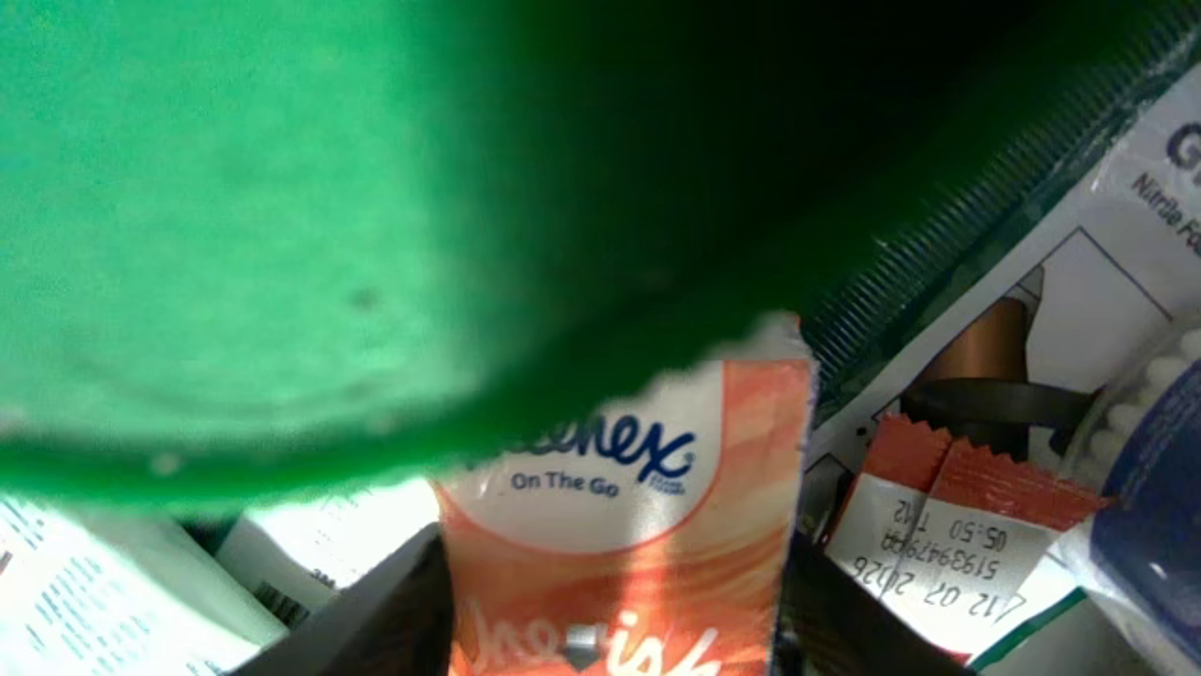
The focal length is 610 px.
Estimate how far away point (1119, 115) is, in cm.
8.0
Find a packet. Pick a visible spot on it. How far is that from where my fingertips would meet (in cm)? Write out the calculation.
Where the fingertips would meet: at (598, 554), depth ≈ 9.5 cm
Packet: at (620, 528), depth ≈ 7.5 cm
Forward = object depth - fingertip depth = 7.5 - 9.5 = -2.0 cm
Right of the fingertips ≈ 0.3 cm
Down from the fingertips ≈ -1.0 cm
Straight-line distance = sqrt(forward^2 + right^2 + down^2) = sqrt((-2.0)^2 + 0.3^2 + (-1.0)^2) = 2.3 cm
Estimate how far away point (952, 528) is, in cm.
9.5
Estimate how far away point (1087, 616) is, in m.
0.11
